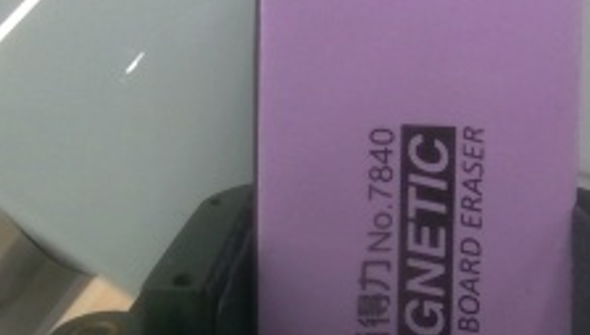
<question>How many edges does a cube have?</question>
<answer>A cube has twelve edges.</answer>
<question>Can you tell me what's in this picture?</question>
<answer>A purple item printed with "No.7840" and "BOARD ERASER" is seen close up, with dark gripper parts on either side and a pale, shiny surface behind it.</answer>
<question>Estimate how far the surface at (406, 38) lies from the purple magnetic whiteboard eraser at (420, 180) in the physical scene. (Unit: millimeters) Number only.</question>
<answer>21</answer>
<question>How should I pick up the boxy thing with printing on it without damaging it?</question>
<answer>Grip its sides gently, without squeezing hard</answer>
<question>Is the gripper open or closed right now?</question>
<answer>Open, with its dark parts apart</answer>
